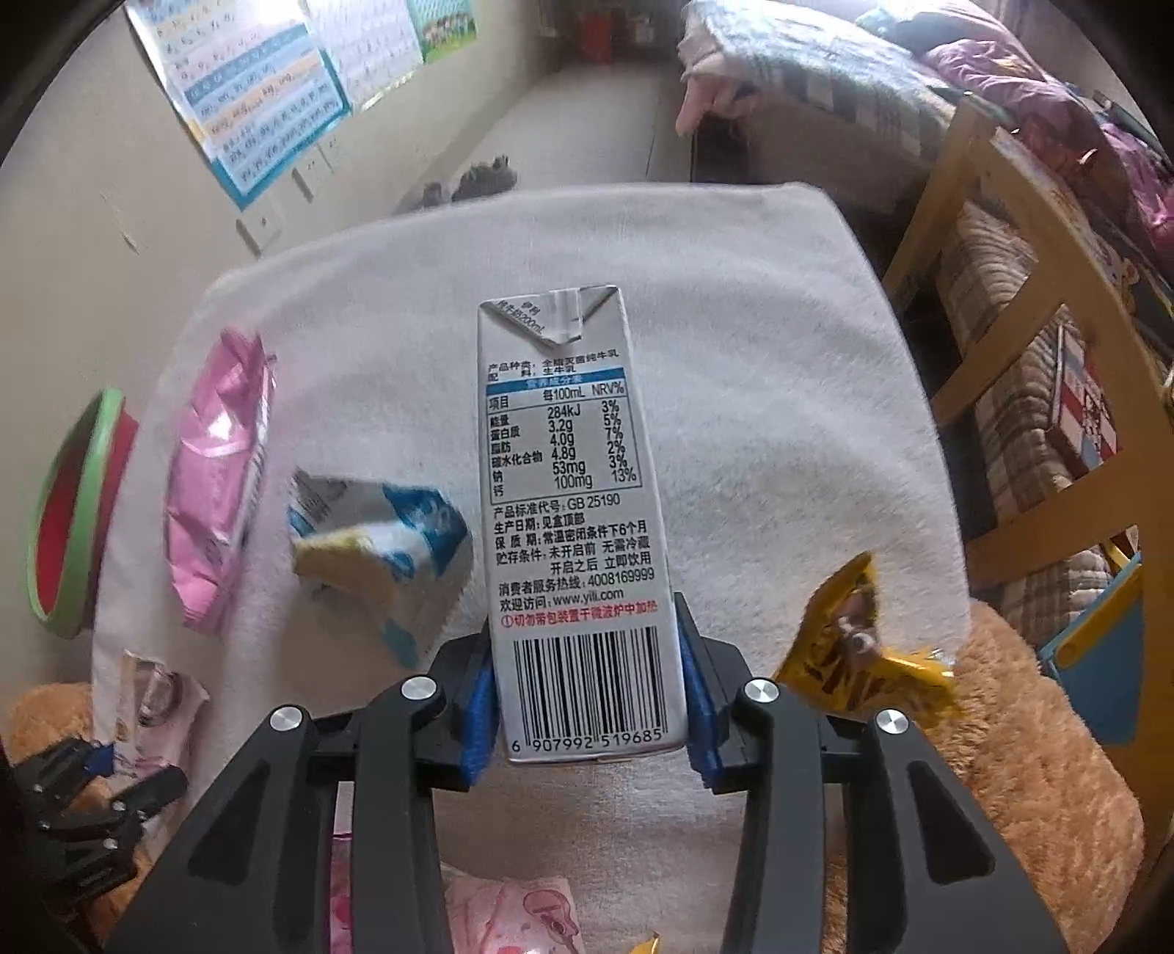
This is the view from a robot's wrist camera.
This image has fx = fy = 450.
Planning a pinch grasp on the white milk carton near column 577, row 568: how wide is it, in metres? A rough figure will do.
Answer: 0.04 m
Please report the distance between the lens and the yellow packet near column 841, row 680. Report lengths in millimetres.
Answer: 119 mm
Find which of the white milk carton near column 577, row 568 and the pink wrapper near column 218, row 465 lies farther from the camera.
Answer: The pink wrapper
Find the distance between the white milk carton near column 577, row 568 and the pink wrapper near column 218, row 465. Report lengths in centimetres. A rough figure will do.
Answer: 18 cm
